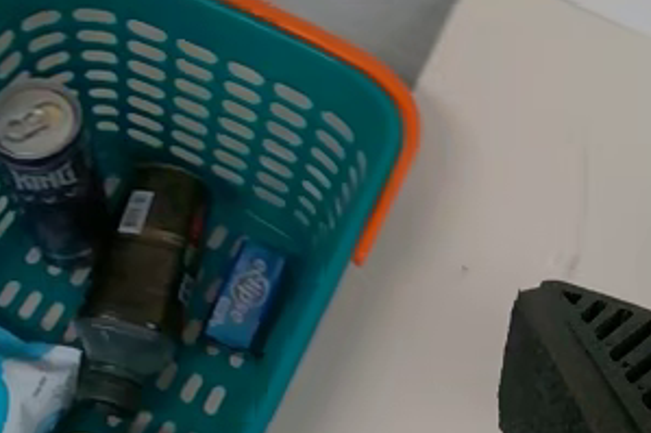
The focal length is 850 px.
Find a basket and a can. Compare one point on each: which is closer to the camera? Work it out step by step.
Basket: at (190, 72), depth ≈ 55.0 cm
Can: at (33, 127), depth ≈ 47.9 cm
Depths: 47.9 < 55.0
Closer: can
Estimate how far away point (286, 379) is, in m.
0.378
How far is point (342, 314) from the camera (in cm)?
46.2
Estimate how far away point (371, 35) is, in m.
0.671
